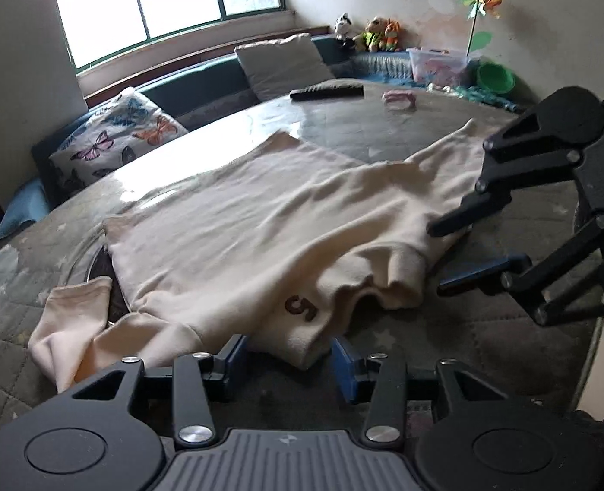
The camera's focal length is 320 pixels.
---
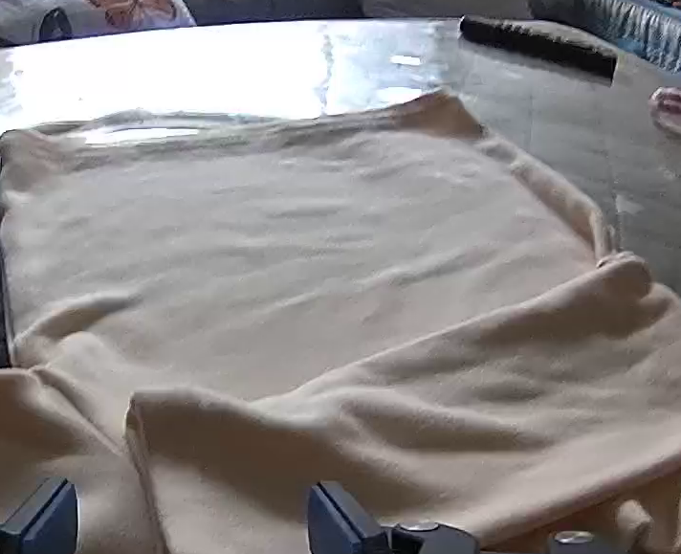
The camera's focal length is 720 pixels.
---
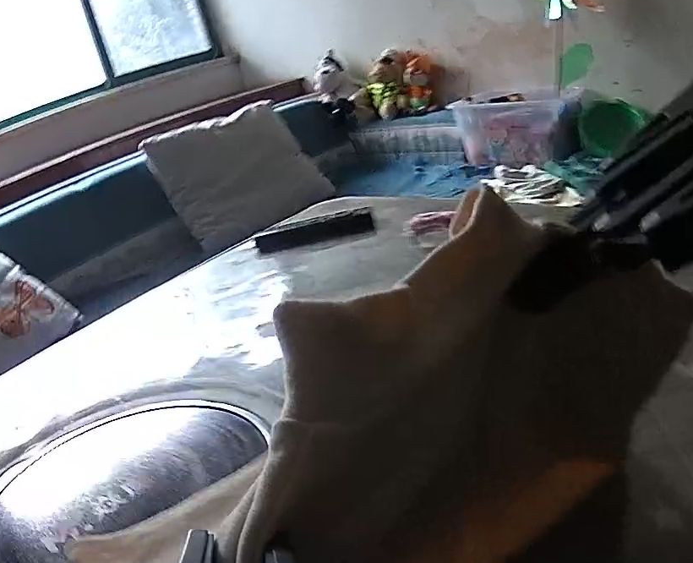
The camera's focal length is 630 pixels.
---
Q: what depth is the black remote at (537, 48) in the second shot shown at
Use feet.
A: Roughly 2.2 feet.
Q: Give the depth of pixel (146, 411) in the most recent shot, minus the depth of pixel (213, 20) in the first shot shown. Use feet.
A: -6.0 feet.
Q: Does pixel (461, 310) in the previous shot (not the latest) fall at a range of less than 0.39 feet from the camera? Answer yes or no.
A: No.
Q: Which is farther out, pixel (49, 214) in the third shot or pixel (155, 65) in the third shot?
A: Pixel (155, 65) in the third shot.
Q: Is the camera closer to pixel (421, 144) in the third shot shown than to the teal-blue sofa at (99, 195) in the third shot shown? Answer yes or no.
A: No.
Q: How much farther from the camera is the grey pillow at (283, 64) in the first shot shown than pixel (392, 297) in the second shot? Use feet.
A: 5.3 feet.
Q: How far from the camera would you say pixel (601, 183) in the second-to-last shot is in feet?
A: Roughly 1.4 feet.
